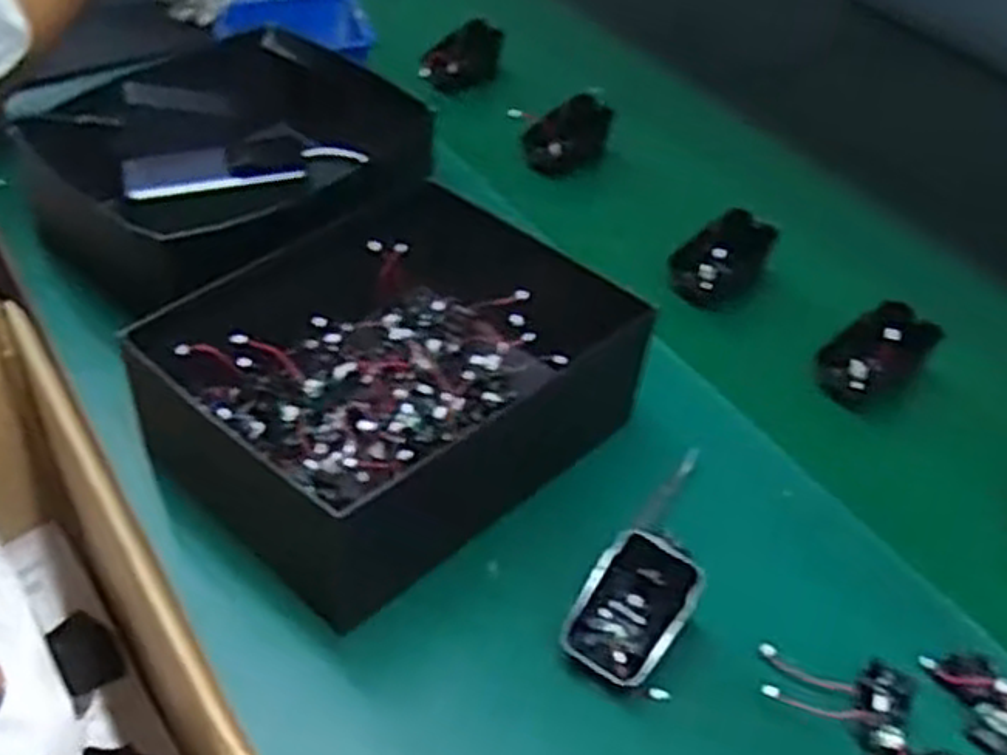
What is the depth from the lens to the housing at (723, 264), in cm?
71.8
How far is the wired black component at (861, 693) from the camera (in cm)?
50.5
